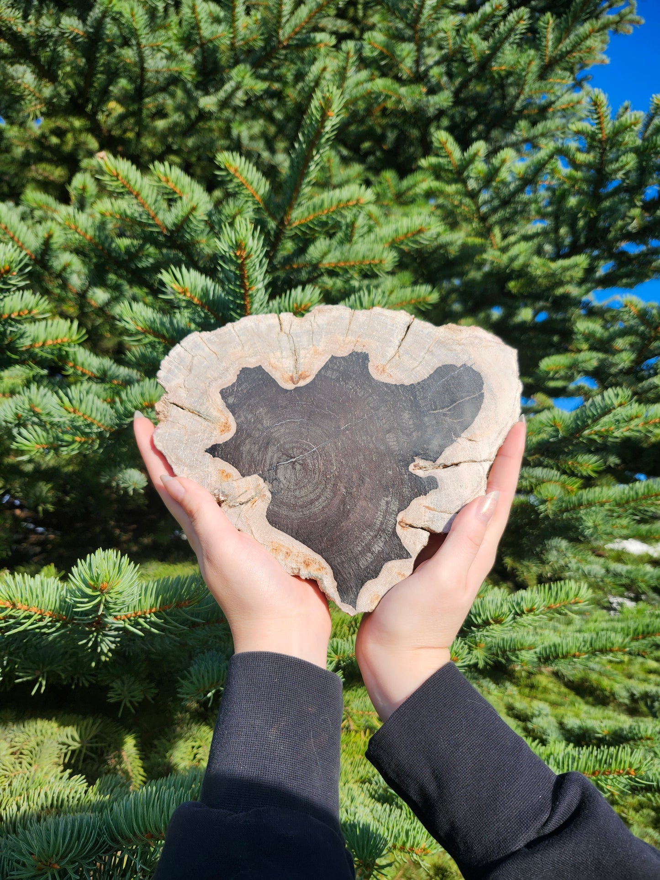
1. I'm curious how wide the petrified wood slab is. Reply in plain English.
The petrified wood slab measures 22.9 centimeters across.
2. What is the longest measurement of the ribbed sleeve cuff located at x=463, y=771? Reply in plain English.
Taking its longest dimension, the ribbed sleeve cuff located at x=463, y=771 measures about 9.3 centimeters.
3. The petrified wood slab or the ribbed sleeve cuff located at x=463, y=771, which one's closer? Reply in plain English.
Between the petrified wood slab and the ribbed sleeve cuff located at x=463, y=771, the nearer to the camera turns out to be the ribbed sleeve cuff.
